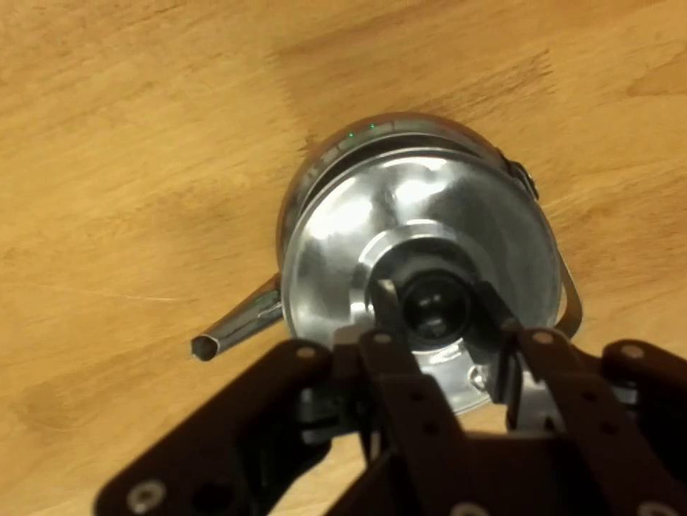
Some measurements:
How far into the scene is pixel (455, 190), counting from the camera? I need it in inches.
Maybe 6.7 in.
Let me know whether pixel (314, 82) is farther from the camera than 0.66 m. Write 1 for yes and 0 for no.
0
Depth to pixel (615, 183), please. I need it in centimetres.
Around 28.2 cm.
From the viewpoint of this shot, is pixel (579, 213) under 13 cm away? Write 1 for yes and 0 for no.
0
